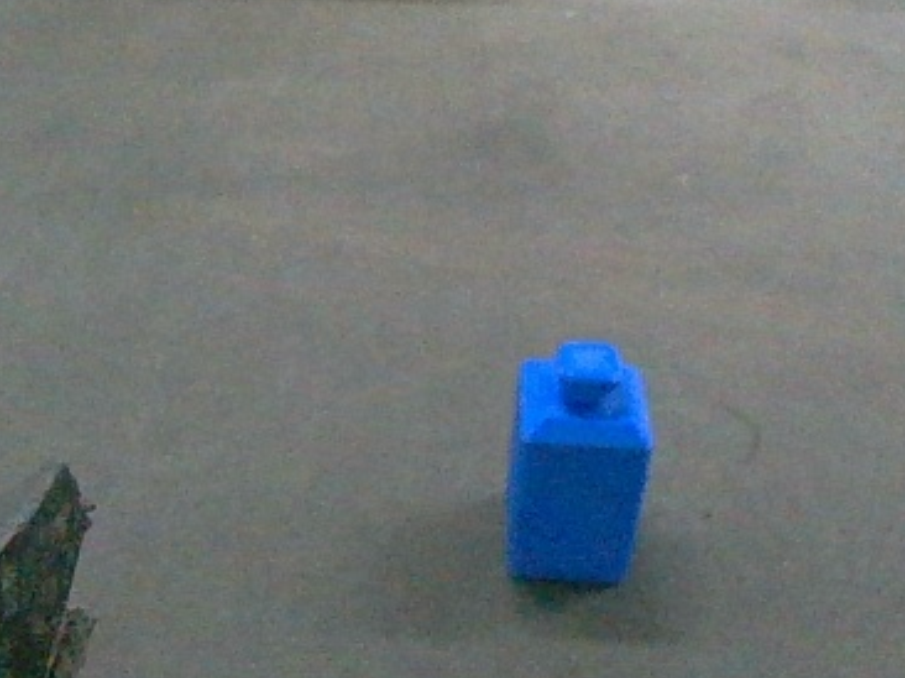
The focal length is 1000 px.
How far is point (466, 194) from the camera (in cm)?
65.8
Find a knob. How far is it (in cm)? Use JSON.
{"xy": [589, 364], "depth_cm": 34.4}
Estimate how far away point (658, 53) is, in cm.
94.0
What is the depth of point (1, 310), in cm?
51.8
